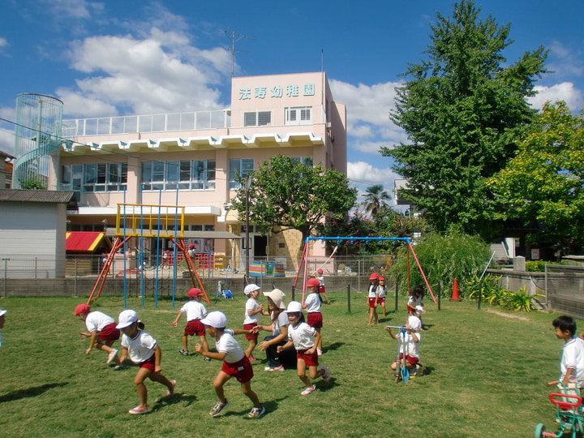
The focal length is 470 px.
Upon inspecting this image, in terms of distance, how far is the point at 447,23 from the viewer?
24797 millimetres

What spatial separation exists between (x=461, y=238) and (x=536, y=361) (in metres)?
12.2

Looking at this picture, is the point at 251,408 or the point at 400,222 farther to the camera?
the point at 400,222

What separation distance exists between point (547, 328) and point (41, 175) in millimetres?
32931

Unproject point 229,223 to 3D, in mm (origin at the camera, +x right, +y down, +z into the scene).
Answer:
(-4152, 298, 31234)

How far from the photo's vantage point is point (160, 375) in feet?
21.1

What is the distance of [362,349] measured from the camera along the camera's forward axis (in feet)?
32.2

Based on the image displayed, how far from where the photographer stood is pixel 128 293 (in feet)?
64.4

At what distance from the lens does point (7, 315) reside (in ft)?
45.5

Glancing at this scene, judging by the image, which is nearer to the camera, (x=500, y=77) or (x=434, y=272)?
(x=434, y=272)

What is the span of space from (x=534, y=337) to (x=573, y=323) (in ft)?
20.5

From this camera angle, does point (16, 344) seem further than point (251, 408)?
Yes

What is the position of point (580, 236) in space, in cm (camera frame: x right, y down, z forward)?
(1215, 73, 1967)

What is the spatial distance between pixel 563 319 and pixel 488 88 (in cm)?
1941

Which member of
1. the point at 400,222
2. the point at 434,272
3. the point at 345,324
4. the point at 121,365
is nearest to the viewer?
the point at 121,365

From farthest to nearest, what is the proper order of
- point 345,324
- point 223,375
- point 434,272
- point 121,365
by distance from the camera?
1. point 434,272
2. point 345,324
3. point 121,365
4. point 223,375

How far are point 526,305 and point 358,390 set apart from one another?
10500 mm

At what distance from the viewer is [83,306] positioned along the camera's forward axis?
345 inches

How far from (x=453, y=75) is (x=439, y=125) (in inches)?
109

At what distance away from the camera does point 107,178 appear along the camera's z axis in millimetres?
34156

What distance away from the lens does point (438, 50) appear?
2502 cm

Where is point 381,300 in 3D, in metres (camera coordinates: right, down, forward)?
(2.57, 2.33, 13.37)

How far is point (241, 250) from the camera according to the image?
3133cm
